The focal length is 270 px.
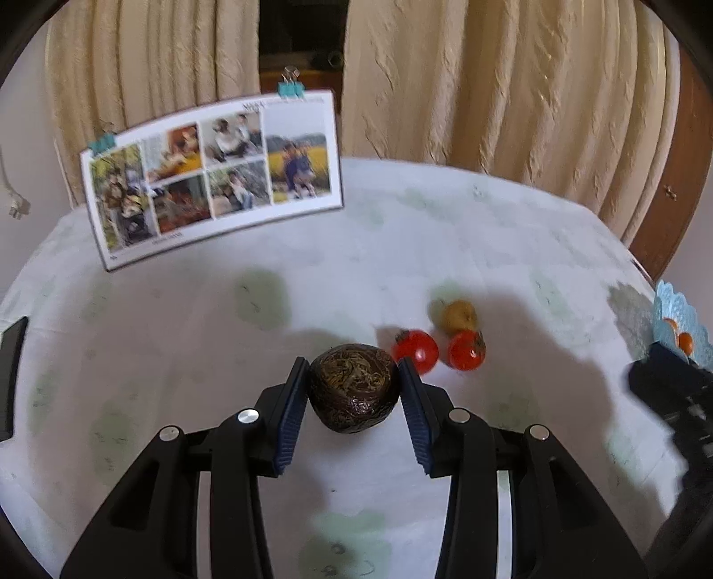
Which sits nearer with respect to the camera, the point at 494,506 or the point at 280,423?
the point at 494,506

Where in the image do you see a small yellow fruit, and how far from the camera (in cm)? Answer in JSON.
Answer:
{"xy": [459, 315], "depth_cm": 18.1}

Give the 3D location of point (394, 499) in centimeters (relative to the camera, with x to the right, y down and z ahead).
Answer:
(2.1, 10.7, 11.3)

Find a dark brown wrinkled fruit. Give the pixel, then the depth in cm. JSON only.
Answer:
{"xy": [354, 386], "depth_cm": 10.1}

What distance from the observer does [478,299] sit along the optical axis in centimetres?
21.9

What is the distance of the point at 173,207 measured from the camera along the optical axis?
0.23m

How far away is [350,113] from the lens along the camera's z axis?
47.7cm

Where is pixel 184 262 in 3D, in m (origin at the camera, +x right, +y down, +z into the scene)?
(-0.166, -0.031, 0.232)

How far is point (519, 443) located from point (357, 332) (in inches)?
5.35

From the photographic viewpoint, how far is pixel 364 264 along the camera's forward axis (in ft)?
0.79

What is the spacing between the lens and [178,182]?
219 millimetres

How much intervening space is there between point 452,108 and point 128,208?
27.15 inches

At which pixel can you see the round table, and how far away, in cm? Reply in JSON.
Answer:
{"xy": [490, 231], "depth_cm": 30.2}

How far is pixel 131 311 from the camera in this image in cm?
18.4

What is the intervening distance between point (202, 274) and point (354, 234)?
15.5cm

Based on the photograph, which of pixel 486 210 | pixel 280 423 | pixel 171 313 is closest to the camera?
pixel 280 423

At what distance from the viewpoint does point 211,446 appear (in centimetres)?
6.6

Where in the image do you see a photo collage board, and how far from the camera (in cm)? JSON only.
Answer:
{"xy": [214, 178], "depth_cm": 23.6}

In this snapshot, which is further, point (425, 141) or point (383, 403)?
point (425, 141)

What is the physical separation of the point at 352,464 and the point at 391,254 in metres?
0.18

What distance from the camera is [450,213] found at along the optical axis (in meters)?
0.32
